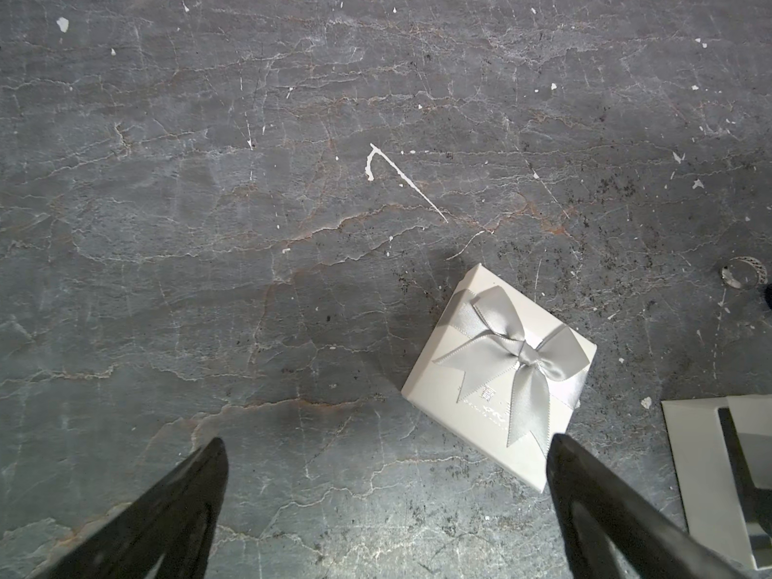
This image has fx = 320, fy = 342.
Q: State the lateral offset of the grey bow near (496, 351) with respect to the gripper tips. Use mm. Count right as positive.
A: 53
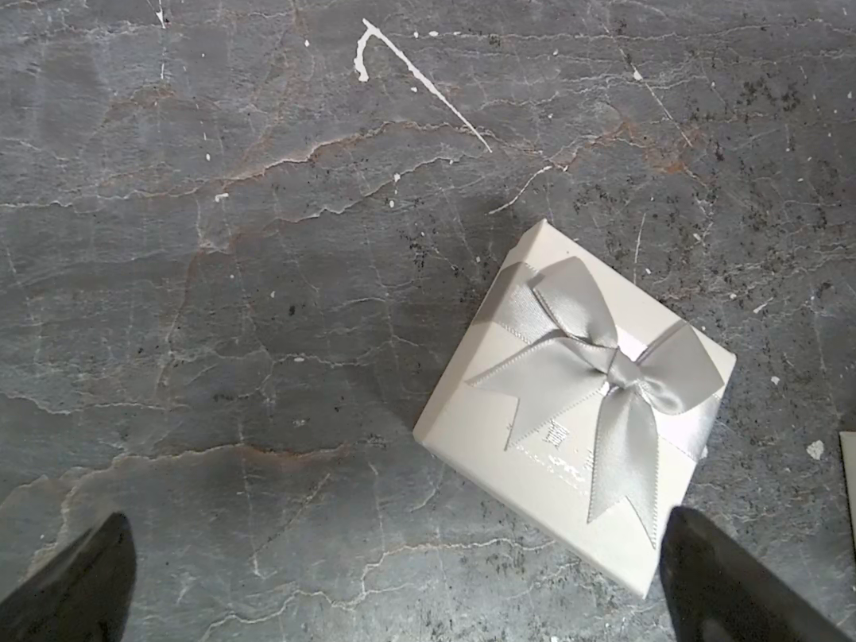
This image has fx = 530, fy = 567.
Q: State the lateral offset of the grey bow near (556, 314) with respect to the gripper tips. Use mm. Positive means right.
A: 47
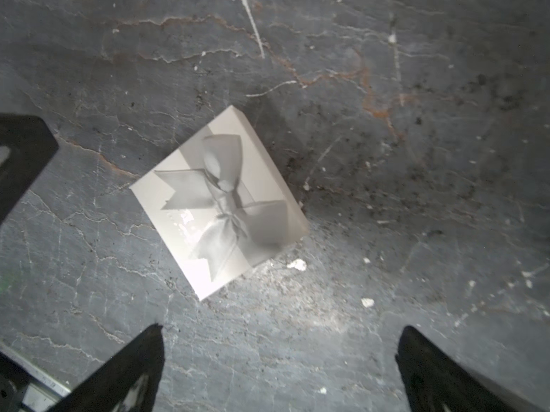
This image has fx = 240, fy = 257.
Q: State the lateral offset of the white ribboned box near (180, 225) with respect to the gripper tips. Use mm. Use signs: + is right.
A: -57
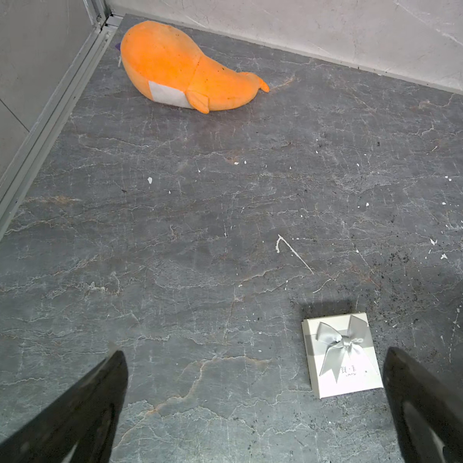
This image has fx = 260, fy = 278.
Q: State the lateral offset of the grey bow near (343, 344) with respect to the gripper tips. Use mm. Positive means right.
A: 98
